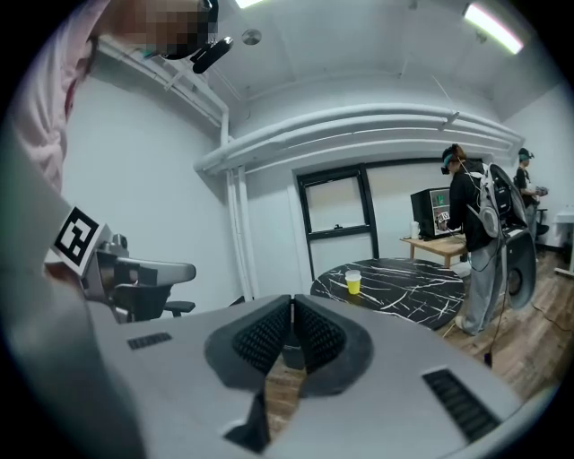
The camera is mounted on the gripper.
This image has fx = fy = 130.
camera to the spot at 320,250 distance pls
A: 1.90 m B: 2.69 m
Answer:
A
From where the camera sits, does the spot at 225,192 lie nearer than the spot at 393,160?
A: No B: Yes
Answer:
A
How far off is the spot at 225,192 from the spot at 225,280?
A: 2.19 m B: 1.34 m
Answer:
B
